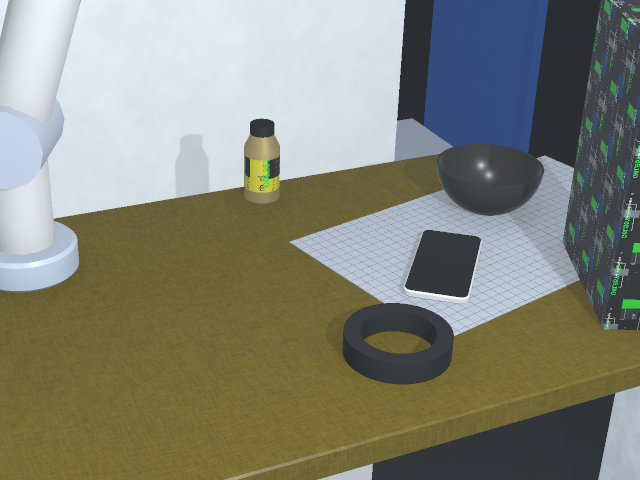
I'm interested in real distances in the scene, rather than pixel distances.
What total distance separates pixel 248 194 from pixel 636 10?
0.517 meters

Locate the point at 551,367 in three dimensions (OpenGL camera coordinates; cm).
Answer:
(22.5, -12.4, -104.8)

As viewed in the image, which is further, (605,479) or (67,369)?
(605,479)

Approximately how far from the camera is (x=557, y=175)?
144.9 centimetres

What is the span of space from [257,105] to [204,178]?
0.455 feet

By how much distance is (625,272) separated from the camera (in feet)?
3.535

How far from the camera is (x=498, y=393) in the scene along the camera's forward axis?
1007mm

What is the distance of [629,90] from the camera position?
1038 millimetres

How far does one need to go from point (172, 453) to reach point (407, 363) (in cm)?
23.4

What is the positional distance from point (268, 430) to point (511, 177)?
1.903 feet

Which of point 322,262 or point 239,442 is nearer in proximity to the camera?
point 239,442

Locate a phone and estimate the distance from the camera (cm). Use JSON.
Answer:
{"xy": [443, 267], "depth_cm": 119.8}

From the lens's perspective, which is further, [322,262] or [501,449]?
[501,449]

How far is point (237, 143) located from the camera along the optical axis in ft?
5.428

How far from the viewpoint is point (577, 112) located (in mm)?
4068

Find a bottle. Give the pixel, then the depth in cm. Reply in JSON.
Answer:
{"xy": [261, 163], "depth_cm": 132.0}

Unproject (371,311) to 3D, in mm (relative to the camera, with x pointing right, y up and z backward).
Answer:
(52, -72, -1081)

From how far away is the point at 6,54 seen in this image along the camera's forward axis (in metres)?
1.043

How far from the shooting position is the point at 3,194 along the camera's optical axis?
1107mm
